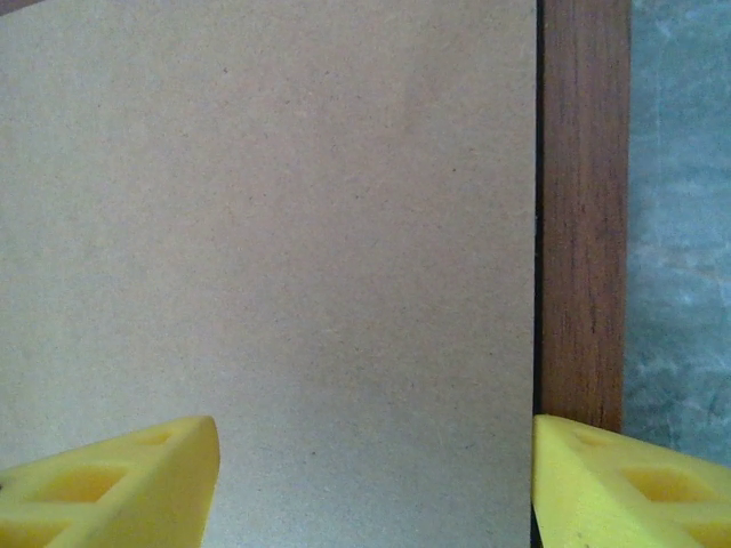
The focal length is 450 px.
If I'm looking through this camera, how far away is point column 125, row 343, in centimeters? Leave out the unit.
16.0
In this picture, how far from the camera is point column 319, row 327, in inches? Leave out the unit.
5.0
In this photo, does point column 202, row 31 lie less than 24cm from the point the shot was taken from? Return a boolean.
true
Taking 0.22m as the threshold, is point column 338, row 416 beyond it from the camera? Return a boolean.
false
